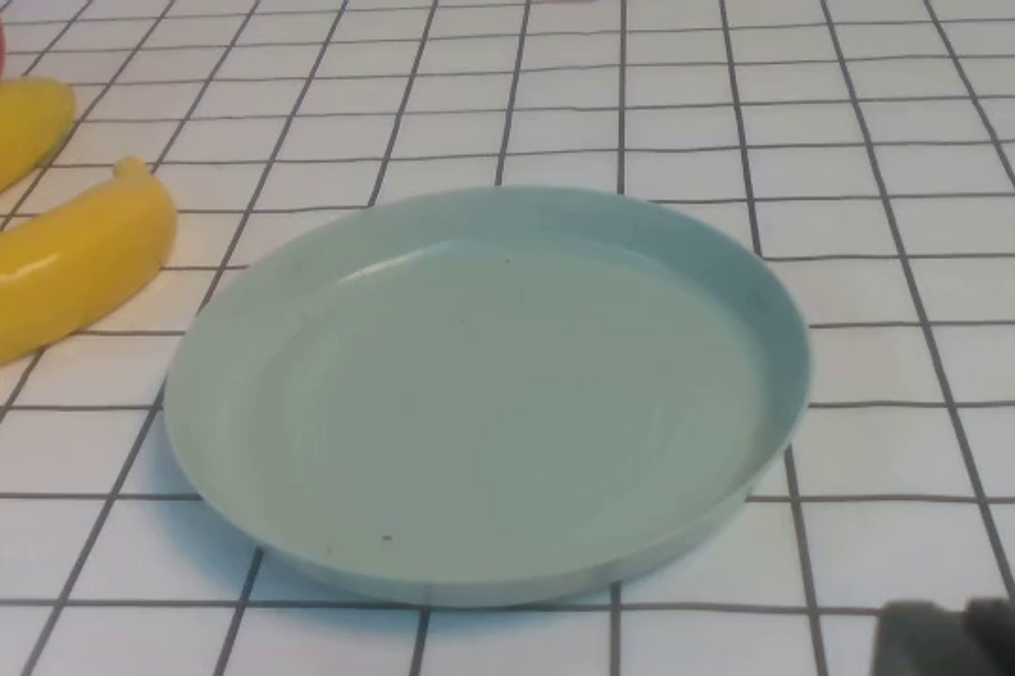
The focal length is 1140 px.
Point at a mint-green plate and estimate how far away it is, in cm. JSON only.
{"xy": [483, 388], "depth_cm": 37.4}
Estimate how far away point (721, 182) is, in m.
0.47
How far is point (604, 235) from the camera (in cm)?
42.7
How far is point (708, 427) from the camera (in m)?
0.35
